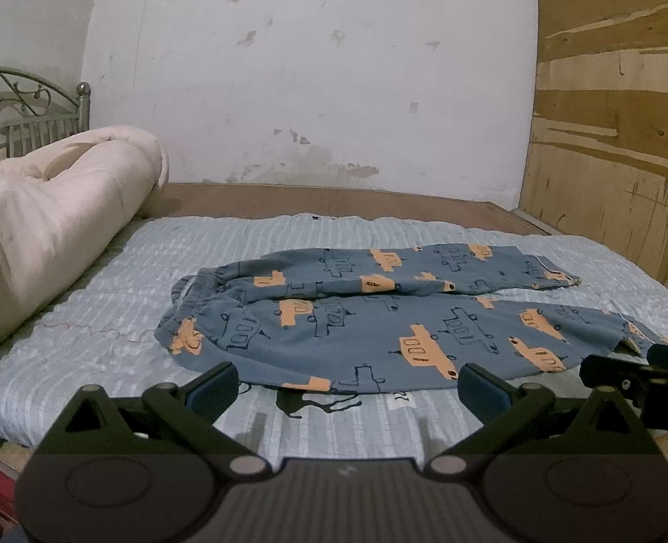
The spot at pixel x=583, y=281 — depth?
Around 53.5 cm
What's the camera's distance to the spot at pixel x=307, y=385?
Around 25.2 cm
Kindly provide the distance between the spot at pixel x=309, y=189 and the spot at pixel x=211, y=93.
Around 66.4 cm
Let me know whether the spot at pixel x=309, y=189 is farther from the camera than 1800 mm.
No
